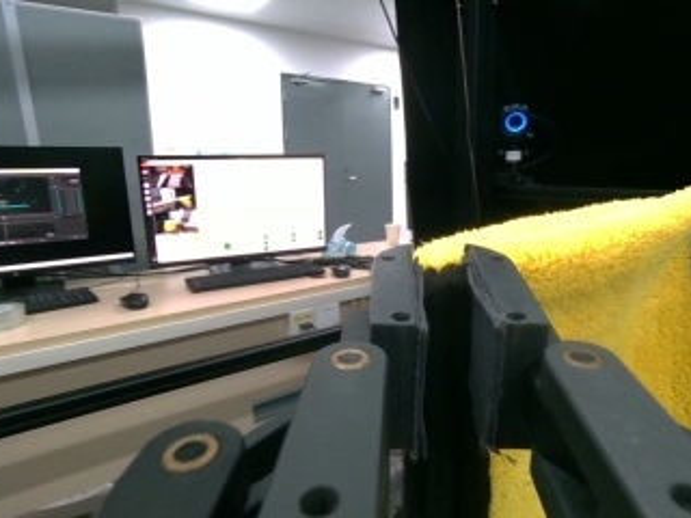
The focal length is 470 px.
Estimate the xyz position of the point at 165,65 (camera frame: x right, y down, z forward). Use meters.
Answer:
(-1.514, -1.638, 4.122)

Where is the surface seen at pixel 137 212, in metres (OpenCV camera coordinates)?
(-0.666, -0.150, 1.580)

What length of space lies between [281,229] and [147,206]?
17.48 inches

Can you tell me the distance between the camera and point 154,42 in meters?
4.050

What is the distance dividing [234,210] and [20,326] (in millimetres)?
693

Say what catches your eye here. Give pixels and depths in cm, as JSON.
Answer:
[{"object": "towel", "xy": [625, 292], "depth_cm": 14.4}]

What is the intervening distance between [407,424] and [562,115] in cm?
132.8

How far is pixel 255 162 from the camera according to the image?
5.486 ft

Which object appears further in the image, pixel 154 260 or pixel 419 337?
pixel 154 260

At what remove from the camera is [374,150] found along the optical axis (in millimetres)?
5423

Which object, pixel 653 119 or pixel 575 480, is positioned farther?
pixel 653 119

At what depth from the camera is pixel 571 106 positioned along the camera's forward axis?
1.180 m

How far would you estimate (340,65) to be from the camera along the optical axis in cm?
499.7

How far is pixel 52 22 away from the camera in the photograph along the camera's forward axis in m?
1.560

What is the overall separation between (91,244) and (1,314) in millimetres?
381

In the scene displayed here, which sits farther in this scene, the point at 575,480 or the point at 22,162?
the point at 22,162

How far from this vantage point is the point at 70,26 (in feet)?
5.182

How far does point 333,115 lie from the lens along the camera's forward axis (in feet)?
16.662
